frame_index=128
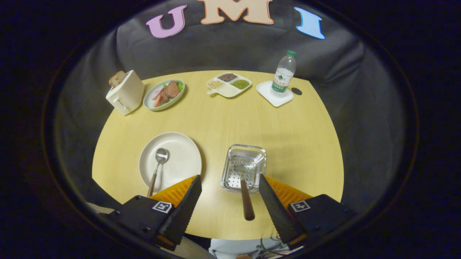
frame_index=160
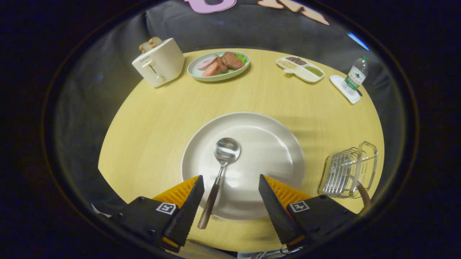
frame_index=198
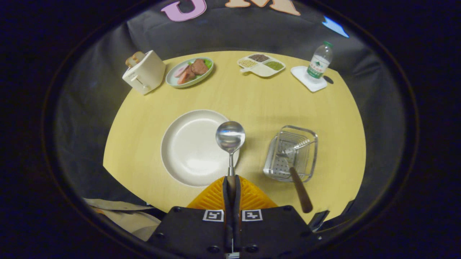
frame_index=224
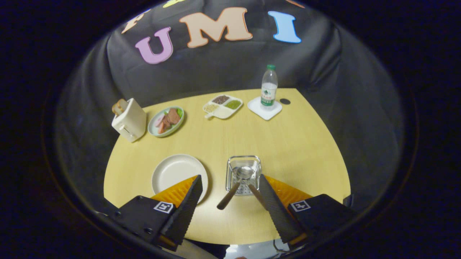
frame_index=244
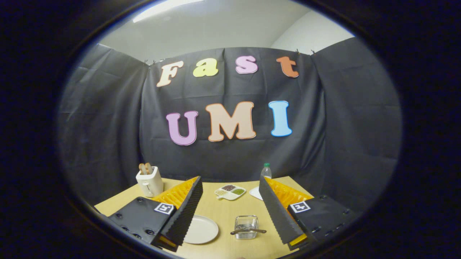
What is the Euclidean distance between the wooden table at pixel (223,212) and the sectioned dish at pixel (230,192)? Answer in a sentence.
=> The wooden table at pixel (223,212) and the sectioned dish at pixel (230,192) sit about 20.2 cm from each other.
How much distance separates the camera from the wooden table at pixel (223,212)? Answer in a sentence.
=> In this image, the depth of the wooden table at pixel (223,212) is roughly 46.3 cm.
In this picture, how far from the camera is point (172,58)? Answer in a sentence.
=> The distance from the camera to point (172,58) is 104.1 cm.
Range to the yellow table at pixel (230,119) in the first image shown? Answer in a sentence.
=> The range from the camera to the yellow table at pixel (230,119) in the first image shown is 39.4 cm.
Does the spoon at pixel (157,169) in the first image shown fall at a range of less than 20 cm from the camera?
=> No
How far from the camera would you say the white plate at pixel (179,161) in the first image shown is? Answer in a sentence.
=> The camera sees the white plate at pixel (179,161) in the first image shown at a depth of 30.9 cm.
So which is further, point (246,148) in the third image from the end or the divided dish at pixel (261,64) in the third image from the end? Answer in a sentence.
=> Between the divided dish at pixel (261,64) in the third image from the end and point (246,148) in the third image from the end, the one that lies farther from the camera is the divided dish at pixel (261,64) in the third image from the end.
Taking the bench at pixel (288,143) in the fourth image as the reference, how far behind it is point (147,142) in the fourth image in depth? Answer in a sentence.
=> Along the optical axis, point (147,142) in the fourth image is offset behind the bench at pixel (288,143) in the fourth image by 8.6 cm.
